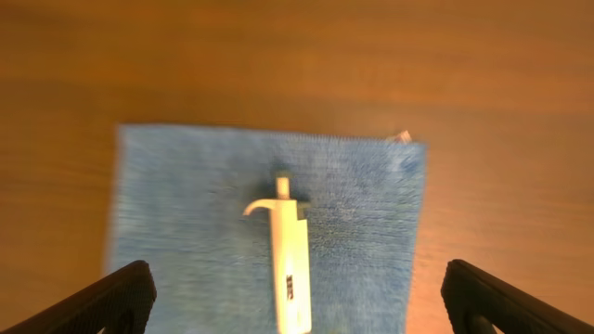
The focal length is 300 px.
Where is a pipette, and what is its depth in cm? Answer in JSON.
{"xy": [290, 255], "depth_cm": 25.8}
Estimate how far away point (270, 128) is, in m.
0.284
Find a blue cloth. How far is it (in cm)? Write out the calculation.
Position in the image: (186, 204)
Endpoints: (109, 227), (415, 237)
Apparent span = √((415 − 109)² + (237 − 227)²) = 306 px
Real span ≈ 28.9 cm
Distance from the camera = focal length × real span ÷ apparent span = 300 × 28.9 ÷ 306 = 28.3 cm
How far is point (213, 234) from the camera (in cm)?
28.3
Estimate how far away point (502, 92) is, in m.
0.270
